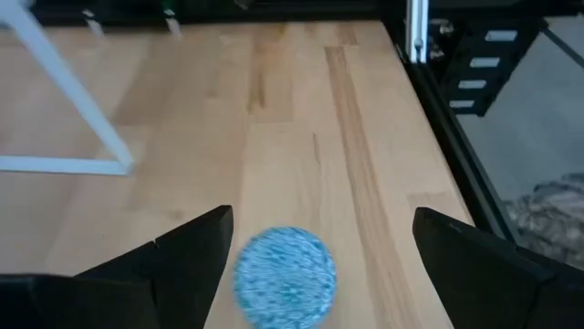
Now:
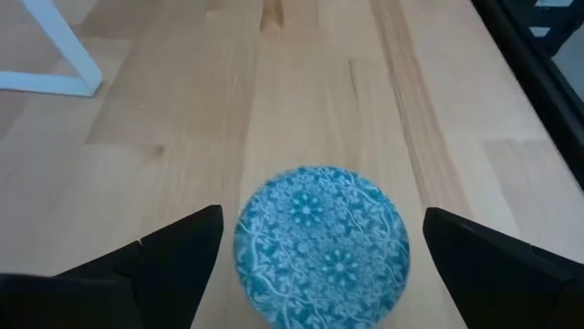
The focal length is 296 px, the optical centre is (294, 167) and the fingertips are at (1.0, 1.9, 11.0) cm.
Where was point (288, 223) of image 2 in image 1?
[264, 264]
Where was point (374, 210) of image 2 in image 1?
[316, 255]
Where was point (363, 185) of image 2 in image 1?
[311, 239]
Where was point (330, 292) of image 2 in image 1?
[286, 306]
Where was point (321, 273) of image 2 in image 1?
[282, 295]
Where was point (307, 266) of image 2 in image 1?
[274, 290]
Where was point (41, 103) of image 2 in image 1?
[89, 182]
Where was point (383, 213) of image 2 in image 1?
[321, 257]
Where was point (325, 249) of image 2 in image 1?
[285, 280]
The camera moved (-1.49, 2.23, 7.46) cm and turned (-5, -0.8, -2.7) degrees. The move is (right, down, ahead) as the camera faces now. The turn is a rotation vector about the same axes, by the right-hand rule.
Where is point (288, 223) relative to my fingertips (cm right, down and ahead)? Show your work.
Match in image 1: (264, 264)
Lens distortion: small
Corrected for the turn = (264, 264) rotated by (5, 0.8, 2.7) degrees = (265, 235)
Shift in x = 265 - 288 = -23 px
Pixels from centre = 265 - 294 = -29 px
Depth = (focal length · move right - pixels from centre · move ahead) / shift = (296 · (-1.49) - (-29) · 7.46) / (-23) = (-441.04 - (-216.34)) / (-23) = -224.7 / (-23) = 9.8 cm
Right of the camera = (x - centre x) · depth / focal length = (288 - 294) · 9.8 / 296 = -0.2 cm
Down from the camera = (y - centre y) · depth / focal length = (223 - 167) · 9.8 / 296 = 1.9 cm
From the fingertips = (right, down, depth) - fingertips = (-0.2, 1.9, 9.8) - (1.0, 1.9, 11.0) = (-1.2, 0.0, -1.2) cm
Between the fingers? yes
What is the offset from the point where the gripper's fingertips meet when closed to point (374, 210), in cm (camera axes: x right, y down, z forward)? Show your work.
Match in image 1: (316, 255)
Lens distortion: small
Corrected for the turn = (316, 255) rotated by (5, 0.8, 2.7) degrees = (316, 229)
Shift in x = 316 - 374 = -58 px
Pixels from centre = 316 - 294 = 22 px
Depth = (focal length · move right - pixels from centre · move ahead) / shift = (296 · (-1.49) - 22 · 7.46) / (-58) = (-441.04 - 164.12) / (-58) = -605.16 / (-58) = 10.4 cm
Right of the camera = (x - centre x) · depth / focal length = (374 - 294) · 10.4 / 296 = 2.8 cm
Down from the camera = (y - centre y) · depth / focal length = (210 - 167) · 10.4 / 296 = 1.5 cm
From the fingertips = (right, down, depth) - fingertips = (2.8, 1.5, 10.4) - (1.0, 1.9, 11.0) = (1.8, -0.4, -0.6) cm
Between the fingers? yes
